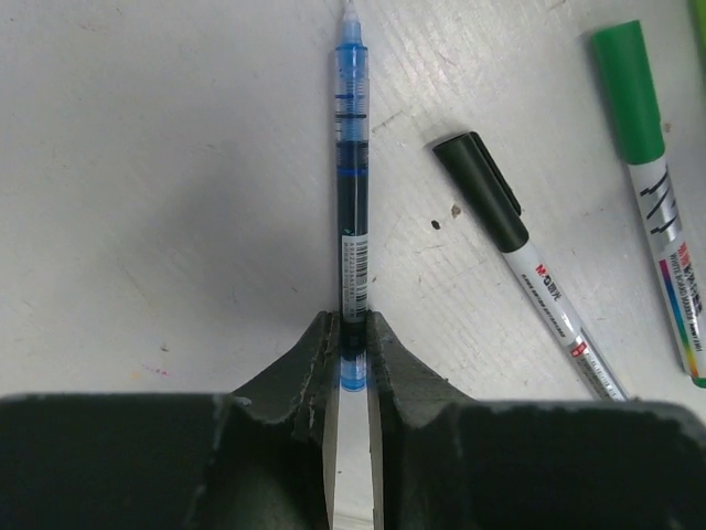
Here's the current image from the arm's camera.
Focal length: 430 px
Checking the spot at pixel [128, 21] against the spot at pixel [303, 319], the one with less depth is the spot at pixel [128, 21].
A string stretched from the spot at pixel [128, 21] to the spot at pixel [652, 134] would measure 15.2 centimetres.
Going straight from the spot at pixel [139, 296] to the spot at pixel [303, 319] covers 5.5 centimetres.
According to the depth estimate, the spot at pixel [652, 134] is 12.7 centimetres from the camera.
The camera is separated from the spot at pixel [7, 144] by 12.3 centimetres.
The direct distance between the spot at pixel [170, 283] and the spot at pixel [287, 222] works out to 4.4 centimetres.
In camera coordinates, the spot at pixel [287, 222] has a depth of 13.8 centimetres.
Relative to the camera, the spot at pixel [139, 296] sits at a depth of 14.3 centimetres.
